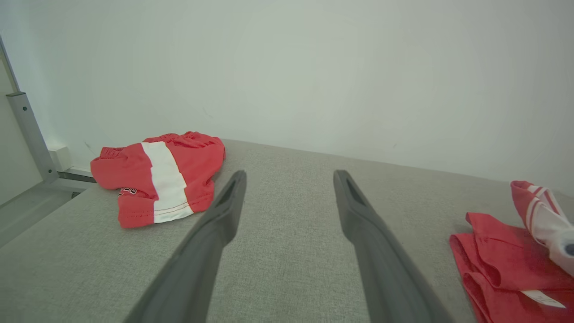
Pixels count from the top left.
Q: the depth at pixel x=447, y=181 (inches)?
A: Approximately 17.8 inches.
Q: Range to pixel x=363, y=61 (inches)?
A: Approximately 22.0 inches.
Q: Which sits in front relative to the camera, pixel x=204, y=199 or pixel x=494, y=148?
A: Pixel x=204, y=199.
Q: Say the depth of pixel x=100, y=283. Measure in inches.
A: Approximately 8.0 inches.
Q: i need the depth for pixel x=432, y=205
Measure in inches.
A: Approximately 13.9 inches.
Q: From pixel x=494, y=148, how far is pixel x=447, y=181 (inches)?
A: Approximately 13.4 inches.
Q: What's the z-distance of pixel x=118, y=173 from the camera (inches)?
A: Approximately 13.0 inches.
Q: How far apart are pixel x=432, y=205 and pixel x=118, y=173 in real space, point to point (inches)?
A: Approximately 19.8 inches.
